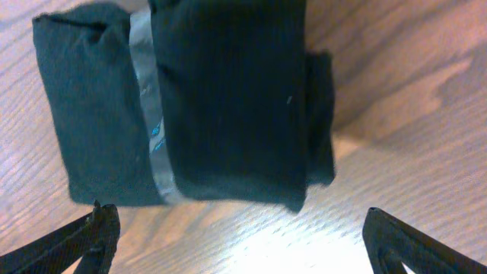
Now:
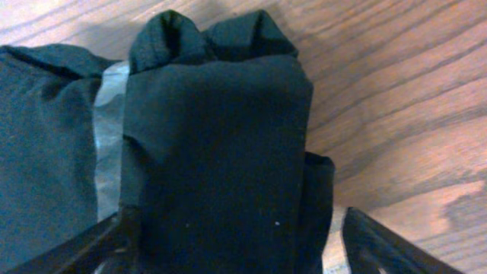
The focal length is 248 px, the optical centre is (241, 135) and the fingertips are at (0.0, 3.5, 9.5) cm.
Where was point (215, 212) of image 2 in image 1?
[240, 108]
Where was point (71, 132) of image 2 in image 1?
[115, 69]
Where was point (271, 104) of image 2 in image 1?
[272, 15]
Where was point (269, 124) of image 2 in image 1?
[274, 30]
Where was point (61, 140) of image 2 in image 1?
[109, 76]
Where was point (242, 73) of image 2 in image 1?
out of view
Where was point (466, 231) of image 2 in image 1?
[457, 103]
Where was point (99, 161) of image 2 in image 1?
[141, 89]
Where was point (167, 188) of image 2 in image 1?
[200, 98]
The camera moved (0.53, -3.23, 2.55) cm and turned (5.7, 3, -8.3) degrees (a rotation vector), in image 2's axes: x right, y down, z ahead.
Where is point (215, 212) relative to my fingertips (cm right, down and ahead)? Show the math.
In image 1: (240, 108)
Lens distortion: small
Corrected for the turn = (240, 108) rotated by (-5.7, -3, 8.3) degrees = (229, 132)
Disparity in y = 132 − 212 = -80 px
Pixels from centre = 132 − 135 = -3 px
Depth = (focal length × move down − pixels from centre × move ahead) ÷ disparity = (248 × (-3.23) − (-3) × 2.55) ÷ (-80) = (-801.04 − (-7.65)) ÷ (-80) = -793.39 ÷ (-80) = 9.9 cm
Right of the camera = (x − centre x) × depth ÷ focal length = (215 − 241) × 9.9 ÷ 248 = -1.0 cm
Down from the camera = (y − centre y) × depth ÷ focal length = (212 − 135) × 9.9 ÷ 248 = 3.1 cm
Offset = (right, down, depth) − fingertips = (-1.0, 3.1, 9.9) − (0.0, 3.5, 9.5) = (-1.0, -0.4, 0.4) cm
Between the fingers? maybe
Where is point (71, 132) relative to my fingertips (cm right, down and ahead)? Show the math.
In image 1: (115, 69)
Lens distortion: small
Corrected for the turn = (115, 69) rotated by (-5.7, -3, 8.3) degrees = (111, 75)
Disparity in y = 75 − 132 = -57 px
Pixels from centre = 75 − 135 = -60 px
Depth = (focal length × move down − pixels from centre × move ahead) ÷ disparity = (248 × (-3.23) − (-60) × 2.55) ÷ (-57) = (-801.04 − (-153)) ÷ (-57) = -648.04 ÷ (-57) = 11.4 cm
Right of the camera = (x − centre x) × depth ÷ focal length = (71 − 241) × 11.4 ÷ 248 = -7.8 cm
Down from the camera = (y − centre y) × depth ÷ focal length = (132 − 135) × 11.4 ÷ 248 = -0.1 cm
Offset = (right, down, depth) − fingertips = (-7.8, -0.1, 11.4) − (0.0, 3.5, 9.5) = (-7.8, -3.6, 1.9) cm
Between the fingers? no
